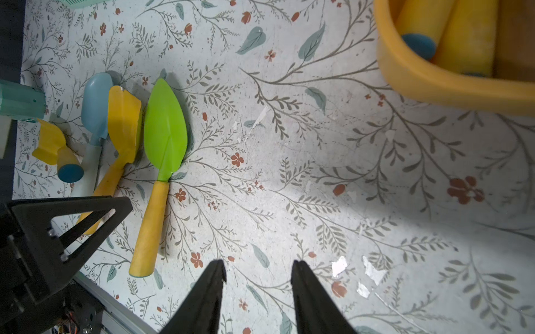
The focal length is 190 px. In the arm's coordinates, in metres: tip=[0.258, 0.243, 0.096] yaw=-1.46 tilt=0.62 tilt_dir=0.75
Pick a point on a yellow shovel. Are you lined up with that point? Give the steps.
Yellow shovel: at (123, 103)
Where the gripper would land if lowered straight down: (297, 224)
Gap right in the image: about -0.217 m
Gap up in the image: about 0.125 m
Image right, in the arm's axes = (cos(yaw), sin(yaw)) = (cos(-1.46), sin(-1.46)) = (0.111, -0.994)
Image up, in the arm's axes = (-sin(yaw), cos(yaw)) = (0.994, 0.111)
Move = gap right * image right + gap up * image up = -0.217 * (0.111, -0.994) + 0.125 * (0.994, 0.111) = (0.100, 0.230) m
Target = tip + move = (0.258, 0.243) + (0.100, 0.230) = (0.358, 0.473) m
Distance to move = sqrt(0.100^2 + 0.230^2) = 0.251 m
Lined up (within 0.02 m)? 0.251 >= 0.02, so no
